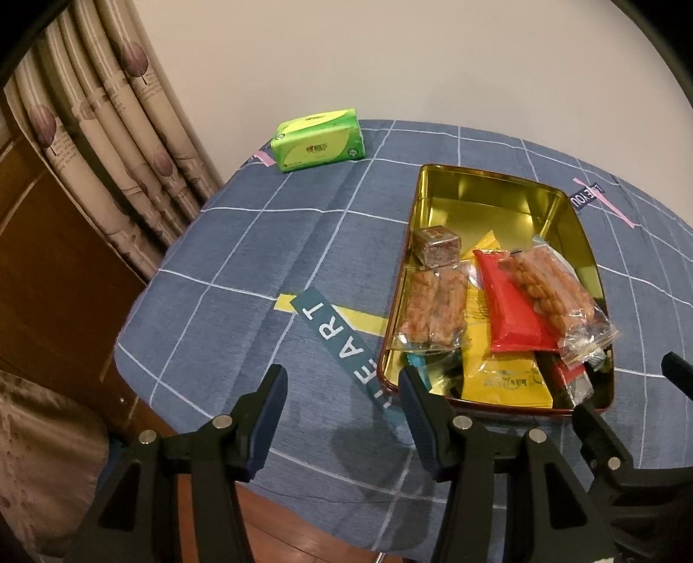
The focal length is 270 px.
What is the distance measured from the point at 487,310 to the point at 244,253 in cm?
26.1

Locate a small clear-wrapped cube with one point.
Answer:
(437,246)

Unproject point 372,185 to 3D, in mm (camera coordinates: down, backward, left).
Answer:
(-146, -317, -39)

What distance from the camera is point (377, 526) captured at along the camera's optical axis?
5.24 inches

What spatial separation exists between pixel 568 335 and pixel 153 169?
35.42 inches

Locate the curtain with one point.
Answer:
(108,143)

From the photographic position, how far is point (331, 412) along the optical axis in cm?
18.5

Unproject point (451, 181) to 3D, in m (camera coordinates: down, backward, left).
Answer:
(-0.130, -0.257, -0.121)

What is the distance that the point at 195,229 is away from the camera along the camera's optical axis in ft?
1.16

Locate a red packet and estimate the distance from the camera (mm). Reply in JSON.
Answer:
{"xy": [510, 311], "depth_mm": 148}

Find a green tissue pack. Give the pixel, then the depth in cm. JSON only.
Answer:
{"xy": [318, 138], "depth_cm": 33.1}

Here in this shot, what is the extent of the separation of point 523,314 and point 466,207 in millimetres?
171

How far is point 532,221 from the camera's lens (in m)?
0.24

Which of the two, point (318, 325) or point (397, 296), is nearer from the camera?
point (397, 296)

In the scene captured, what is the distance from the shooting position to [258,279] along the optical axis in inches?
10.58

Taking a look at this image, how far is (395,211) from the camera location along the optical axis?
0.28 meters

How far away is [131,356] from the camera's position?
0.821 feet

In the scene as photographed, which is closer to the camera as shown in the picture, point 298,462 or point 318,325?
point 298,462

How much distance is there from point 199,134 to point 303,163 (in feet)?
1.77

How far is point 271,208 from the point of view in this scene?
33.4cm

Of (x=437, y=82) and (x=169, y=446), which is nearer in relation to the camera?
(x=169, y=446)
